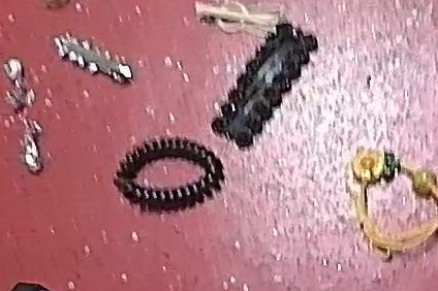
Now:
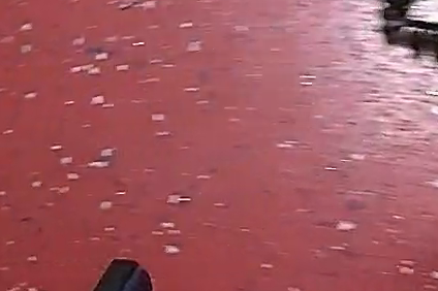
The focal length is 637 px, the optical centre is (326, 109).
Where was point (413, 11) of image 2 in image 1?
[138, 176]
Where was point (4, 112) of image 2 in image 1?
out of view
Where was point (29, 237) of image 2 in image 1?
out of view
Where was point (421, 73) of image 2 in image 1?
[131, 213]
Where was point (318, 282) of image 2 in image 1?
out of view
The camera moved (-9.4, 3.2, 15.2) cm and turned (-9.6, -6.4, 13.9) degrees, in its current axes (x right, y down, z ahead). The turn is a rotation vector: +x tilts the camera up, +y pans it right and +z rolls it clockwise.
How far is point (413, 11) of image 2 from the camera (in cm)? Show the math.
In image 1: (138, 176)
Lens distortion: too large to triangulate
Depth ≈ 21.8 cm
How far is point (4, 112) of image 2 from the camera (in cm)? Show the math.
In image 1: out of view, so can't triangulate
Depth ≈ 26.8 cm
